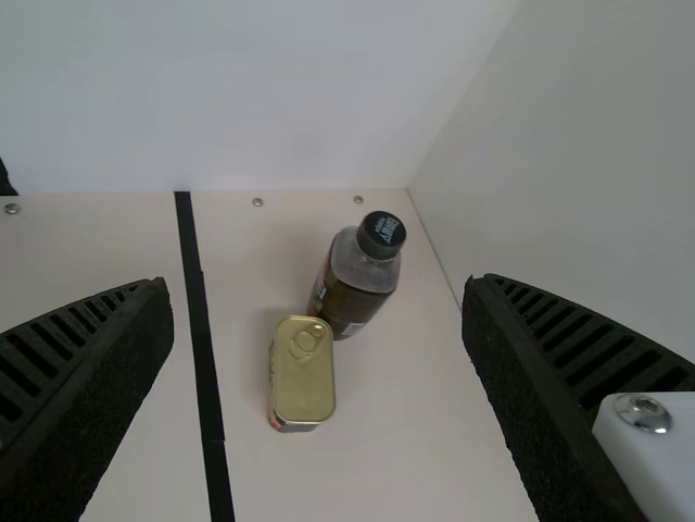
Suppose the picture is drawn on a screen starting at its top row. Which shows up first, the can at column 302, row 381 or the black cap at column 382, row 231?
the black cap

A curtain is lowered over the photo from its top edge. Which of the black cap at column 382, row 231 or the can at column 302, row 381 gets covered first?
the black cap

